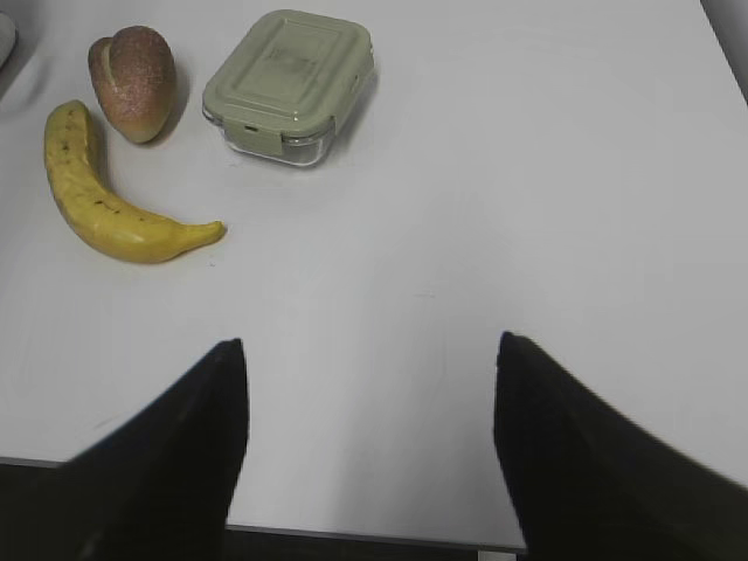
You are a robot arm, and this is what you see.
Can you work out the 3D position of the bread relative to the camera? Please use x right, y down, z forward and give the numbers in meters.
[-0.184, -0.137, 0.441]
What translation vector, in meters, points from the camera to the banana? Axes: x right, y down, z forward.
[-0.188, -0.040, 0.391]
